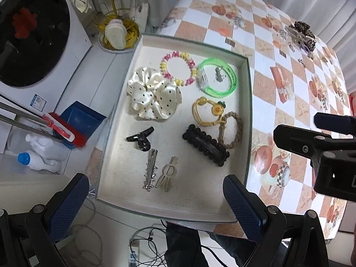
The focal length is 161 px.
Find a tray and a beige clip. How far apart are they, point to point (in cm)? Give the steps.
Tray: at (248, 112), depth ≈ 23.4 cm
Beige clip: at (169, 176), depth ≈ 23.2 cm
Difference in the image plane ≈ 16.6 cm
Depth difference = 23.4 - 23.2 = 0.2 cm
Total distance = √(difference in the image plane² + depth difference²) = √(16.6² + 0.2²) = 16.6 cm
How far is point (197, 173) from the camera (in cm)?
23.5
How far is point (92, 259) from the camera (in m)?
0.662
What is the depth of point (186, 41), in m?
0.261
